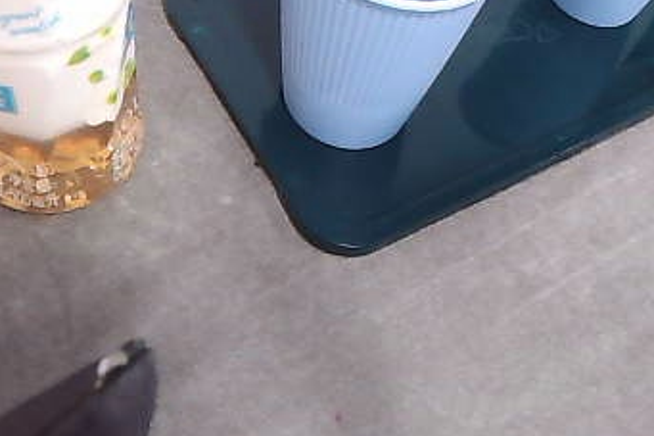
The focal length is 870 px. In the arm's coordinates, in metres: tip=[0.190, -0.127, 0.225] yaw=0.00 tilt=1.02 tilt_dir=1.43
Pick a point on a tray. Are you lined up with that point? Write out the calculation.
Tray: pixel (463, 141)
Spot straight below the gripper: below the image
Offset right in the image ≈ 0.045 m
Offset up in the image ≈ 0.192 m
Image right, in the arm's axes = (cos(yaw), sin(yaw)) = (cos(0.00), sin(0.00)) = (1.000, 0.000)
Image up, in the arm's axes = (-sin(yaw), cos(yaw)) = (0.000, 1.000)
Move = offset right × image right + offset up × image up = 0.045 × (1.000, 0.000) + 0.192 × (0.000, 1.000) = (0.045, 0.192) m
Goal = tip + move = (0.190, -0.127) + (0.045, 0.192) = (0.235, 0.065) m
Distance to move = √(0.045² + 0.192²) = 0.197 m
Lined up (within 0.02 m)? 0.197 ≥ 0.02, so no
